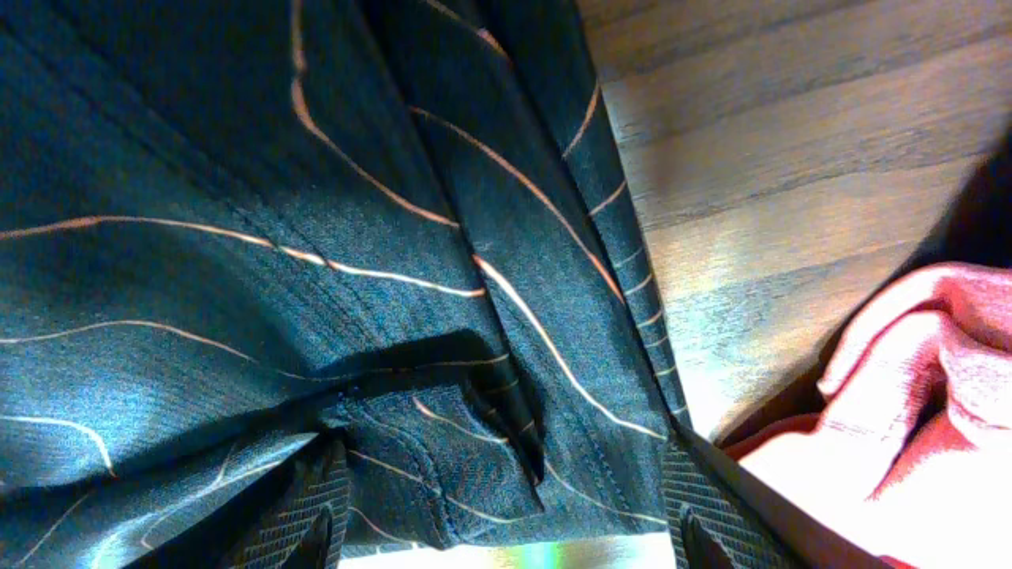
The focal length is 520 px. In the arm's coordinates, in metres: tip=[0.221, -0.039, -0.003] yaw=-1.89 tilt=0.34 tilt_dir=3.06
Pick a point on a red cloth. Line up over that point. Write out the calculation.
Red cloth: at (905, 484)
Going straight down, the gripper lands at: (499, 463)
Error right in the image ~ 0.076 m
Error up in the image ~ -0.003 m
Image right, in the arm's axes = (cos(yaw), sin(yaw)) = (cos(-1.89), sin(-1.89)) = (-0.314, -0.949)
Image up, in the arm's axes = (-sin(yaw), cos(yaw)) = (0.949, -0.314)
Move = error right * image right + error up * image up = 0.076 * (-0.314, -0.949) + (-0.003) * (0.949, -0.314) = (-0.027, -0.071) m
Target = tip + move = (0.221, -0.039) + (-0.027, -0.071) = (0.194, -0.110) m
Length of the move = sqrt((-0.027)**2 + (-0.071)**2) = 0.076 m
Already lined up (within 0.02 m)? 0.076 >= 0.02, so no
